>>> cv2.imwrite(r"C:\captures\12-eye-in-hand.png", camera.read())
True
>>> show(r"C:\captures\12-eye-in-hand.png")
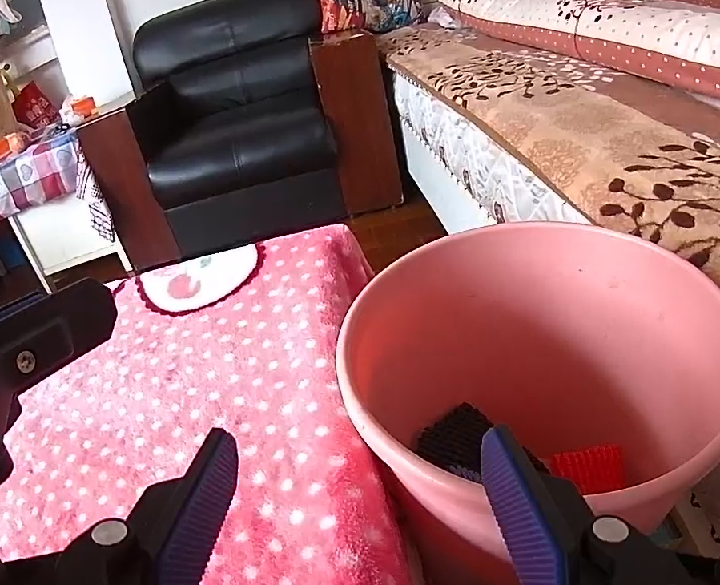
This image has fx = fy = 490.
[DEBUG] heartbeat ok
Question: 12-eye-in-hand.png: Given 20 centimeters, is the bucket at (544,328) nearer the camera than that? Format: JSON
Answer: {"result": false}

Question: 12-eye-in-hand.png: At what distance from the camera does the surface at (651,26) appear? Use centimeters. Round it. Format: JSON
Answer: {"result_cm": 55}

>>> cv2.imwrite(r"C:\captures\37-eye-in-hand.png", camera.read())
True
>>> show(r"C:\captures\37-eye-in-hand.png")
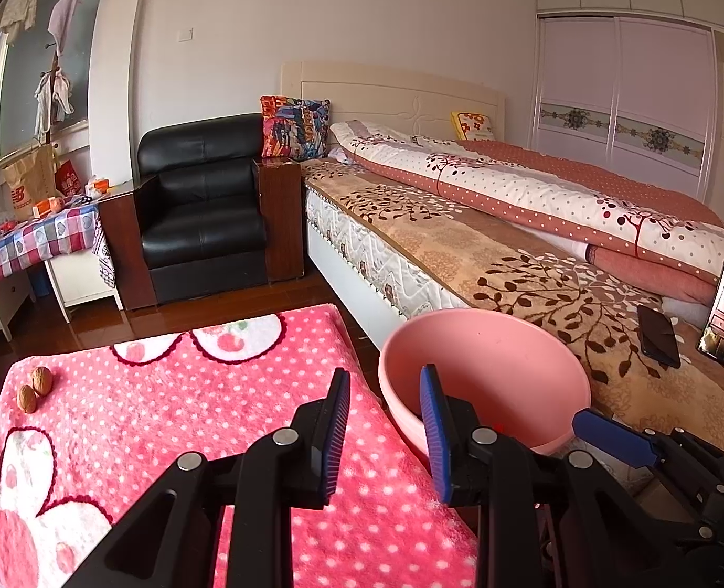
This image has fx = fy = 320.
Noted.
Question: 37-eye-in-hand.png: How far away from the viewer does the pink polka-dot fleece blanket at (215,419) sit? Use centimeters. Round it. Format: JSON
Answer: {"result_cm": 28}

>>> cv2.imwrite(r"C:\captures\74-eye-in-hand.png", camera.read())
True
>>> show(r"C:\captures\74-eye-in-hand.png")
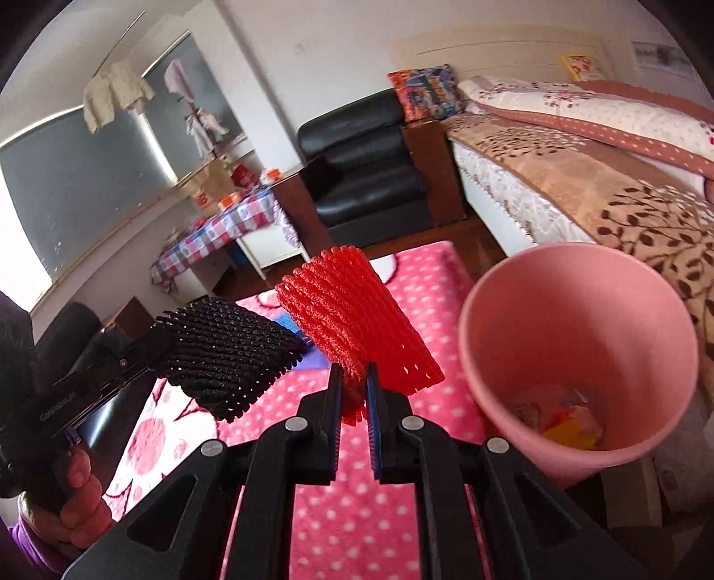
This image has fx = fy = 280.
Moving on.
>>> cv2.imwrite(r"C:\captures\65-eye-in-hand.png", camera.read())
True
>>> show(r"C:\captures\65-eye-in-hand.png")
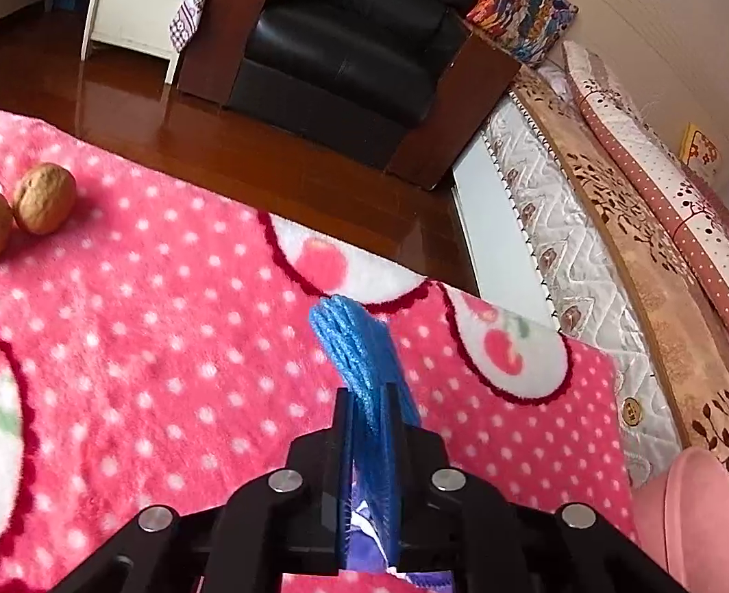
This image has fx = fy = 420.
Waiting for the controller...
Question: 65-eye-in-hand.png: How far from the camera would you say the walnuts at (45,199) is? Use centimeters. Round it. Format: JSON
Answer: {"result_cm": 16}

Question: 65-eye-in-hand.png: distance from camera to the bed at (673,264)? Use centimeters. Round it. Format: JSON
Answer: {"result_cm": 65}

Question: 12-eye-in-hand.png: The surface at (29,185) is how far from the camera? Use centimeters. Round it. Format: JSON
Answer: {"result_cm": 132}

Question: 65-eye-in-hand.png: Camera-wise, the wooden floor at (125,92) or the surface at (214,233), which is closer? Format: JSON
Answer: {"result": "surface at (214,233)"}

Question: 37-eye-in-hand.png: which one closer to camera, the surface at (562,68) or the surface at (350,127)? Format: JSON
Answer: {"result": "surface at (350,127)"}

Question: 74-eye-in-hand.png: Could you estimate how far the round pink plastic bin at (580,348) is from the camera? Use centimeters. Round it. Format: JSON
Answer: {"result_cm": 26}

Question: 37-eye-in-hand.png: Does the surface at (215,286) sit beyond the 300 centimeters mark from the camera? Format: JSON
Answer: {"result": false}

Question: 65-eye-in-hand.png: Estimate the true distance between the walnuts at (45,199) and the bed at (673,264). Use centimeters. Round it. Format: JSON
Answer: {"result_cm": 90}

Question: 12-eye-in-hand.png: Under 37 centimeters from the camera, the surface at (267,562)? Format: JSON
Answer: {"result": true}

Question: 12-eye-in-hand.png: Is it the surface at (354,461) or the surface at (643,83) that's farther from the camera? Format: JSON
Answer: {"result": "surface at (643,83)"}

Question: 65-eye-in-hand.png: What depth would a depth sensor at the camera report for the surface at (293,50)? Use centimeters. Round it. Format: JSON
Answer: {"result_cm": 101}

